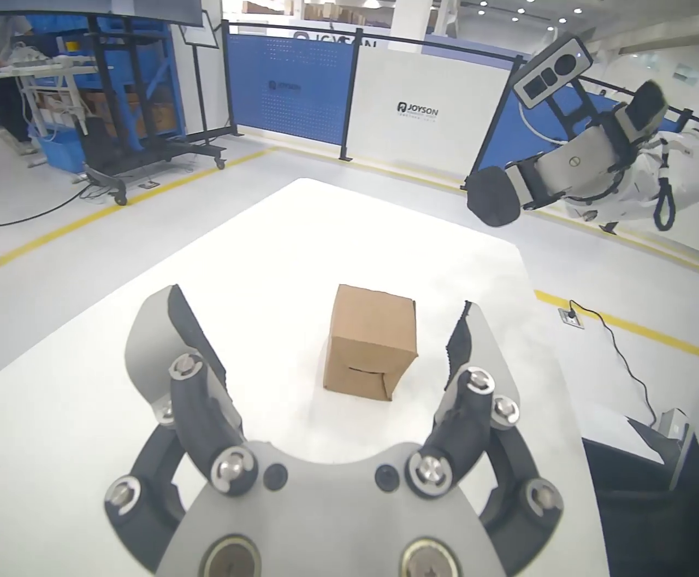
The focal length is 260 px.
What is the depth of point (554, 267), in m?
1.777
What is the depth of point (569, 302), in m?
1.454
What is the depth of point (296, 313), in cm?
35.5
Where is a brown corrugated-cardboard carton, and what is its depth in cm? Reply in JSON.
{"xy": [372, 341], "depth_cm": 22.9}
